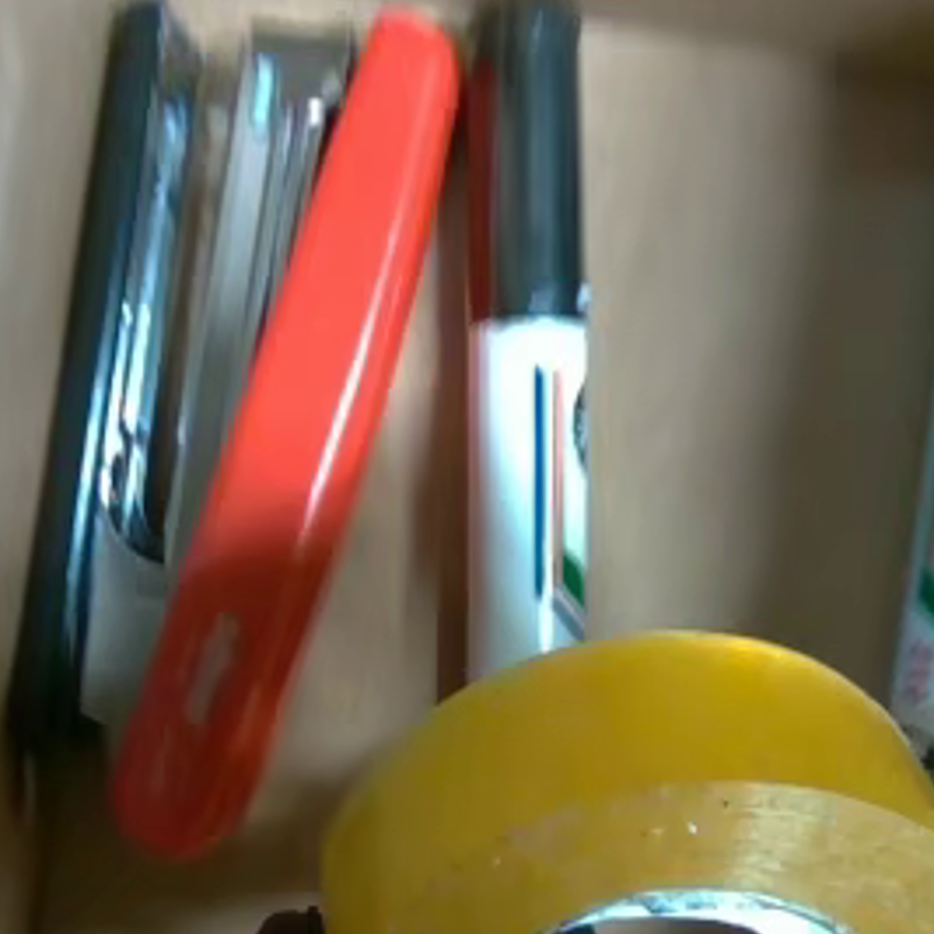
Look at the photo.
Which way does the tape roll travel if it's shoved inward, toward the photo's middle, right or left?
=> Left.
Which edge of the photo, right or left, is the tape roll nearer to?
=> Right.
